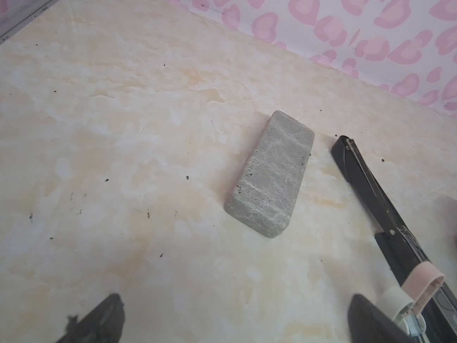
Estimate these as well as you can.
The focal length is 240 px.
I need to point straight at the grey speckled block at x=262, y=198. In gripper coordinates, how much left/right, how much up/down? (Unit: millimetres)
right: 32 mm, then down: 43 mm
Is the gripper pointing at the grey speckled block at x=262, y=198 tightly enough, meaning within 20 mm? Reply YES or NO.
NO
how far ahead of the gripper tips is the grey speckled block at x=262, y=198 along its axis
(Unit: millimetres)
approx. 143 mm
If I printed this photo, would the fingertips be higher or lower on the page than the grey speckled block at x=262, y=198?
lower
